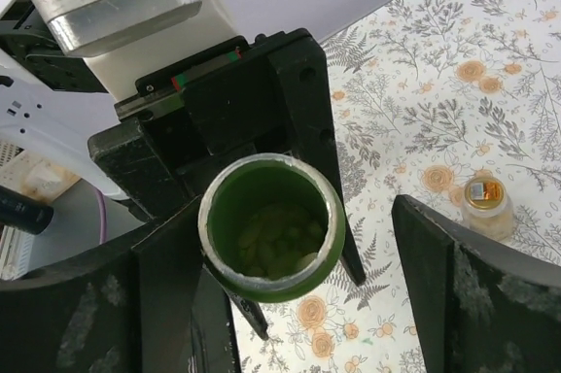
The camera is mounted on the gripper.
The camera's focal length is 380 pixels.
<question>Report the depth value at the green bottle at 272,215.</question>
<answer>15.4 cm</answer>
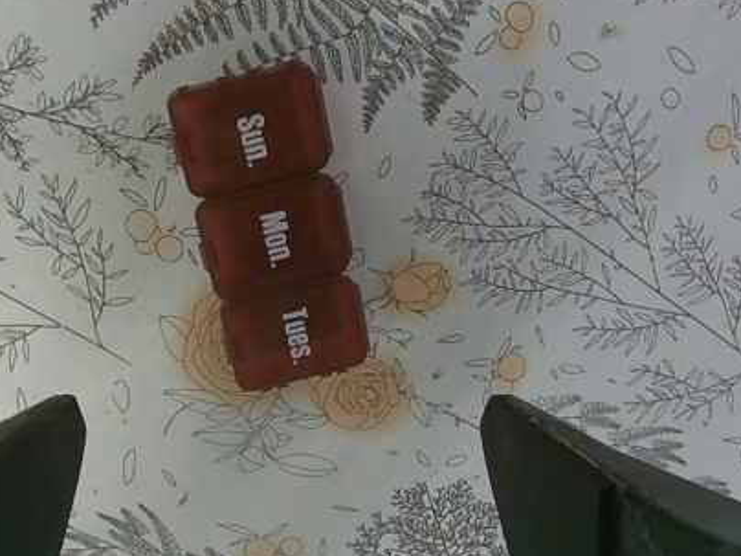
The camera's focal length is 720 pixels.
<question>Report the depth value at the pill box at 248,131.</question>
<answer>18.4 cm</answer>
